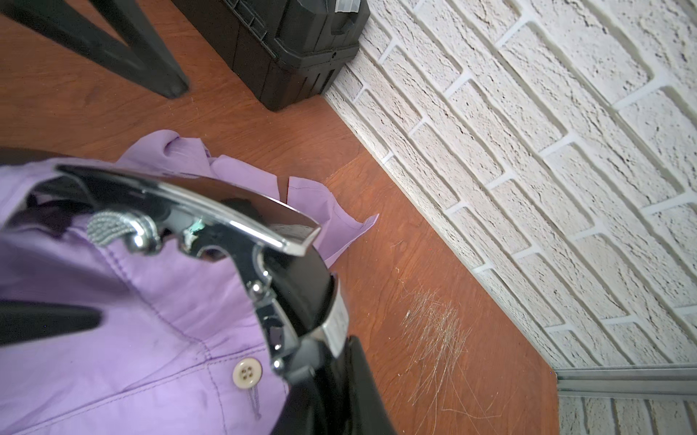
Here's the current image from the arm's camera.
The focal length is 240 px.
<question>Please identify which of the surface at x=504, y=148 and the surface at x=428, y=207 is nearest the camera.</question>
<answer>surface at x=504, y=148</answer>
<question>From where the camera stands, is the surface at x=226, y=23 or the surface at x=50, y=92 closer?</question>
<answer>surface at x=50, y=92</answer>
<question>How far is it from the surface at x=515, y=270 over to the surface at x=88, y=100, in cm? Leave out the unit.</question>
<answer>72.8</answer>
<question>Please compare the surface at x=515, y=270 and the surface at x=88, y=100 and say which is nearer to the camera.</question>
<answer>surface at x=88, y=100</answer>
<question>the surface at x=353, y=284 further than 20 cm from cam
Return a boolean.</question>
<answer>true</answer>
